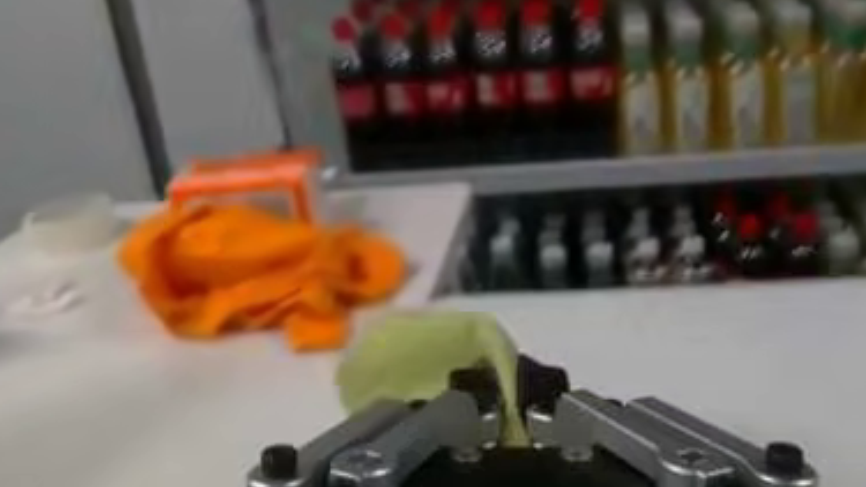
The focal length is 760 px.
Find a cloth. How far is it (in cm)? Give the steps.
Pixel: (232, 266)
Opposite edges: (120, 261), (396, 290)
Span in pixels = √((396 - 120)² + (290 - 261)²) = 278 px
True span ≈ 24.8 cm
Distance = focal length · true span / span in pixels = 760 · 24.8 / 278 = 67.8 cm
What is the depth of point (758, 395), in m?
0.496
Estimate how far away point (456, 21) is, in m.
1.133
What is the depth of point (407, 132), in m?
1.164
